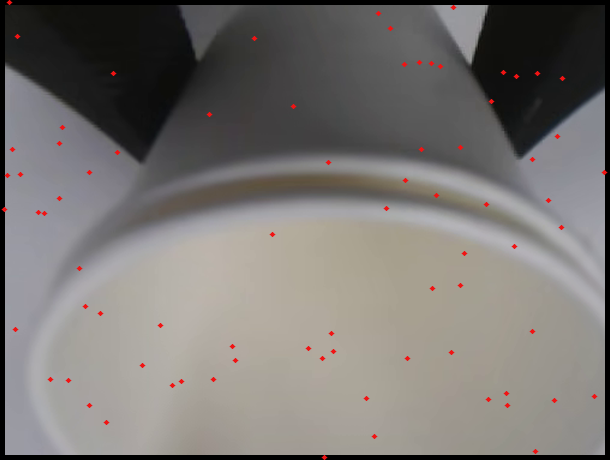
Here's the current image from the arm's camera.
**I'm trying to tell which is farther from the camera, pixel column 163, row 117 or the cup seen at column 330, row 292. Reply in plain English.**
I think the cup seen at column 330, row 292.

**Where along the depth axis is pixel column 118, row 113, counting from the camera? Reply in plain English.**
0.092 m or so.

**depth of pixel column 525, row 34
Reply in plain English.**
Pixel column 525, row 34 sits about 0.087 m away.

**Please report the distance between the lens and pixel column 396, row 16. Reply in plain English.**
0.107 m from the camera.

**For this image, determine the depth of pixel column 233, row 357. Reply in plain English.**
I'd estimate 0.116 m.

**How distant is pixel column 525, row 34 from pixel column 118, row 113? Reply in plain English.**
My estimate is 0.062 m.

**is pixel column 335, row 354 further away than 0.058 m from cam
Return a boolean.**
True

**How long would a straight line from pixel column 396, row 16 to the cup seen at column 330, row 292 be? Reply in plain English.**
That's roughly 0.058 m.

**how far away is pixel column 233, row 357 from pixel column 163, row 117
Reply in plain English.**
Looks like 0.047 m.

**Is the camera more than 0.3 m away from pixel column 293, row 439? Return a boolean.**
False

